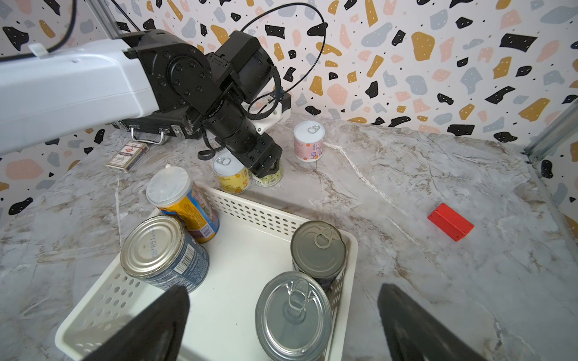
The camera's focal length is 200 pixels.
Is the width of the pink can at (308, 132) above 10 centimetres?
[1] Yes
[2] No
[2] No
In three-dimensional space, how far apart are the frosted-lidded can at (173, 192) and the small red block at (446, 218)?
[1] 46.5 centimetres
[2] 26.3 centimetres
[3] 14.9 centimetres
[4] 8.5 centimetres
[1] 46.5 centimetres
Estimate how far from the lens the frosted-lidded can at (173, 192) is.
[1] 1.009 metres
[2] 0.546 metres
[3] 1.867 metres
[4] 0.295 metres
[4] 0.295 metres
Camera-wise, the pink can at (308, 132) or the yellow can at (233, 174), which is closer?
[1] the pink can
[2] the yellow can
[2] the yellow can
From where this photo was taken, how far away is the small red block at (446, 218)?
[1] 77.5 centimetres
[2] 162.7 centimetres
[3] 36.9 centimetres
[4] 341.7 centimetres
[3] 36.9 centimetres
